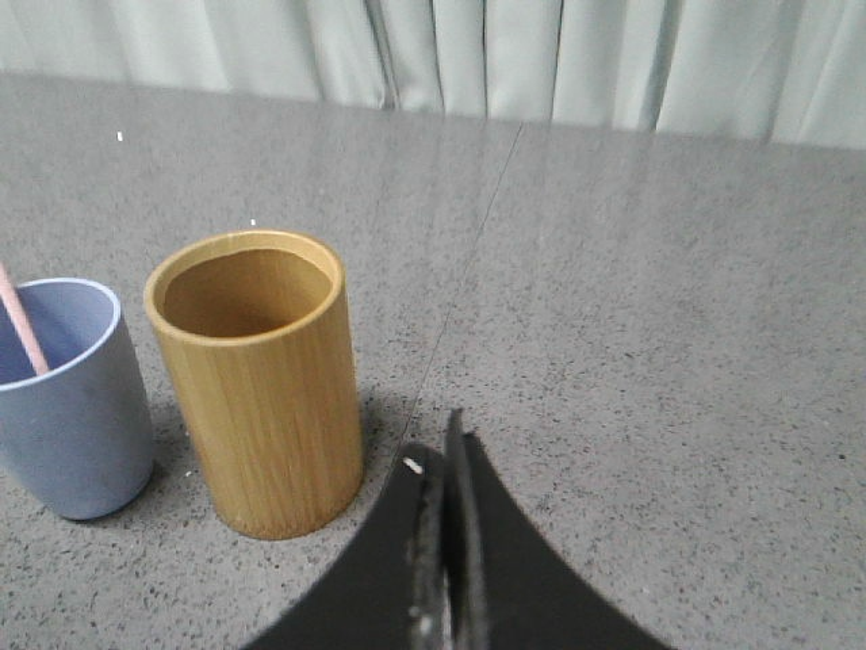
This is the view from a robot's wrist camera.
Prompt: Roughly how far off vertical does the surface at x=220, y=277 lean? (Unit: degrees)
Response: 4°

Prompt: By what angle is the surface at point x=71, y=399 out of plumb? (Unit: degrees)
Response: 4°

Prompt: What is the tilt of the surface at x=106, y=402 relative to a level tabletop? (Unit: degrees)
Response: 86°

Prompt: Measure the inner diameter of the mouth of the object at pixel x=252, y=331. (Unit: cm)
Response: 7 centimetres

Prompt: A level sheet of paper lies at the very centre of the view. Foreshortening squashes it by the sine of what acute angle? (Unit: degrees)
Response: 40°

